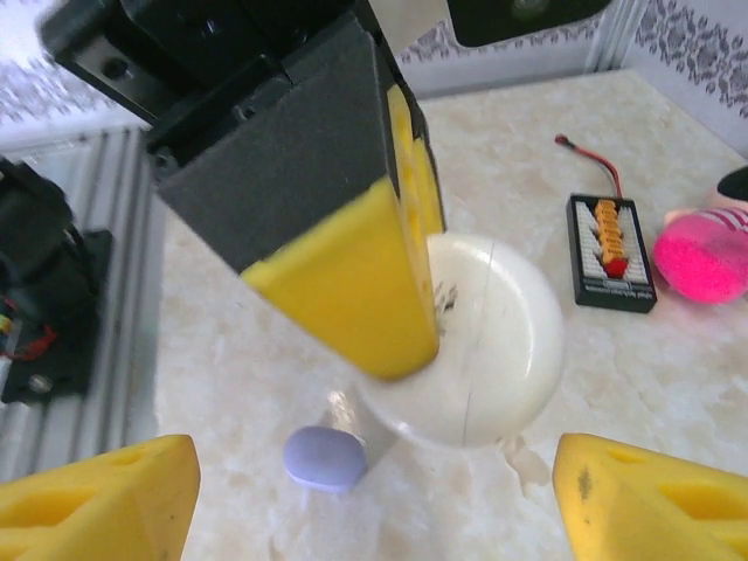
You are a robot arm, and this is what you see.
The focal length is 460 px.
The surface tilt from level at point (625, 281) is 4 deg.
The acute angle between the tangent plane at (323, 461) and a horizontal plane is 6 deg.
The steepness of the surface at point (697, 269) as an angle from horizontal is 71 deg.
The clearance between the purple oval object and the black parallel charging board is 24.0 cm.
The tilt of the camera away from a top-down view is 40 deg.
